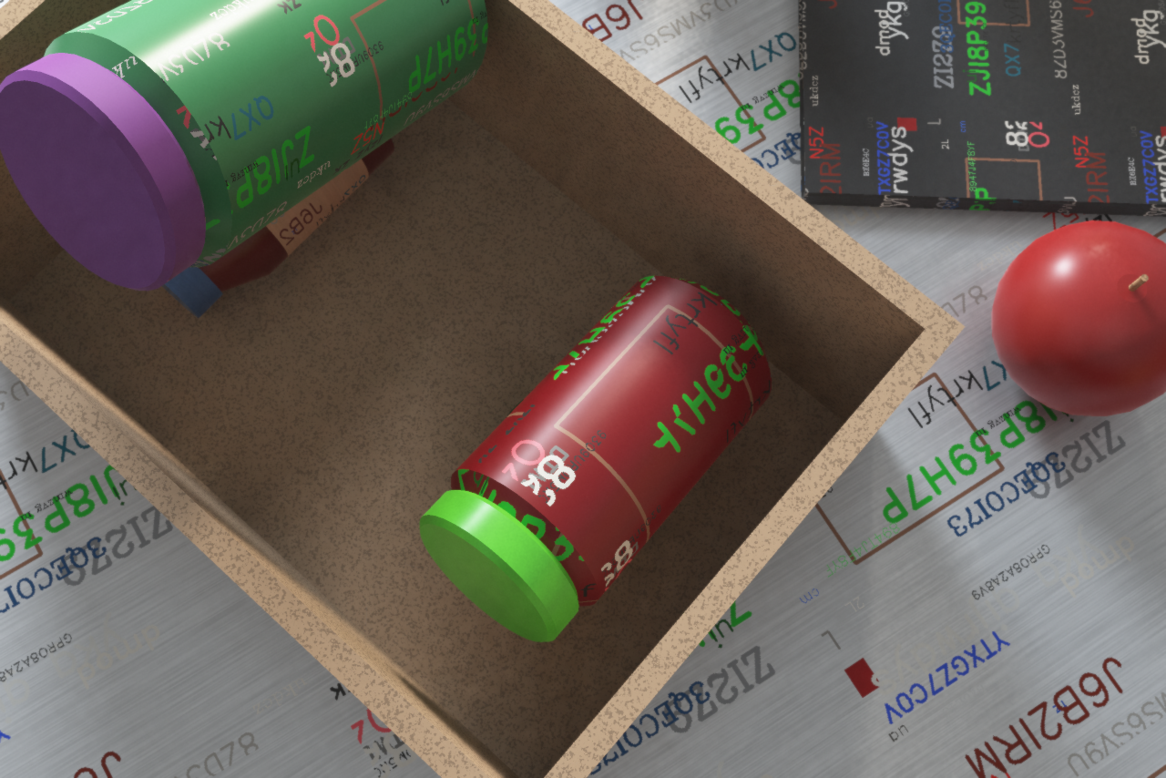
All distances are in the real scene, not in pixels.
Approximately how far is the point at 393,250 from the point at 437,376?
2.25 inches

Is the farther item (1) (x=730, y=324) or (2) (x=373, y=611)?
(2) (x=373, y=611)

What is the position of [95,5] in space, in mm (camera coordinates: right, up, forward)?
(-166, 131, 430)

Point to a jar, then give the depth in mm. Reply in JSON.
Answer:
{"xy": [598, 455], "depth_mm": 392}

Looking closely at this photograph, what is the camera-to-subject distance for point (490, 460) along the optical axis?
15.52 inches

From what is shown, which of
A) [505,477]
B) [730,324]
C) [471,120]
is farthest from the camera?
[471,120]

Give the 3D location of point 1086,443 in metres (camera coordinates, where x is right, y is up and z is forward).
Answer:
(0.198, -0.021, 0.496)

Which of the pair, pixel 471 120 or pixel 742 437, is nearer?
pixel 742 437

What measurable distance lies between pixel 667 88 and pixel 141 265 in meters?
0.263

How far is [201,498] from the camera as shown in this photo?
40.1 cm

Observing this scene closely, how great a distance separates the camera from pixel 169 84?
32.7cm

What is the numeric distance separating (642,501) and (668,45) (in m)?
0.233

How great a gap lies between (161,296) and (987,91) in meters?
0.349

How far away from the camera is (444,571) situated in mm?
421

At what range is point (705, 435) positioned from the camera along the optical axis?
41.3 centimetres

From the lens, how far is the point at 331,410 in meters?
0.494

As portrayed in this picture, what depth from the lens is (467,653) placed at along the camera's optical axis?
18.47 inches

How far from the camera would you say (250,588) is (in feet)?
1.177
